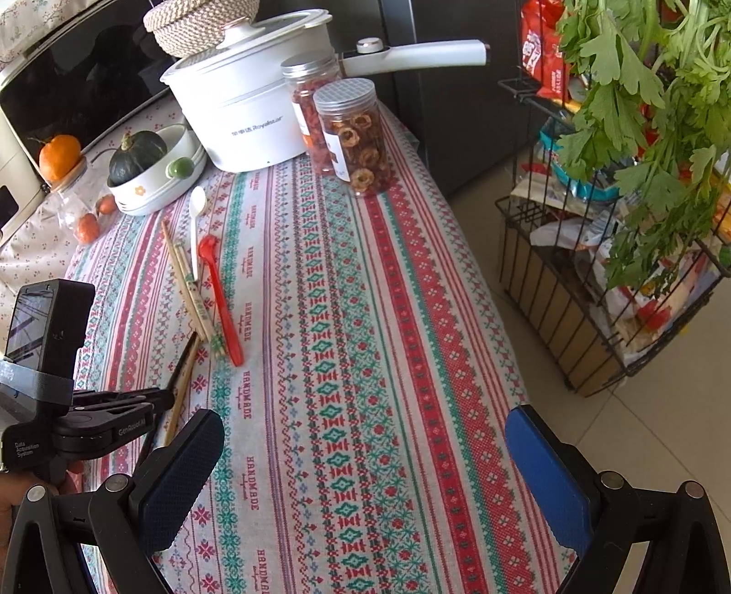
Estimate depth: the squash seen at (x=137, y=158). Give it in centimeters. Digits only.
36.7
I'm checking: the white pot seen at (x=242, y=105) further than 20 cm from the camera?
Yep.
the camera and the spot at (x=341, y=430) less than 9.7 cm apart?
Nope.
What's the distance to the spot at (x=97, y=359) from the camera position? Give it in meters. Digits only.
0.304
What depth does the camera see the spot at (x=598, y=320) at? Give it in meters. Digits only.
0.335
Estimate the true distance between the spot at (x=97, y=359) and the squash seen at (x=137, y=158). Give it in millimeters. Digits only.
282
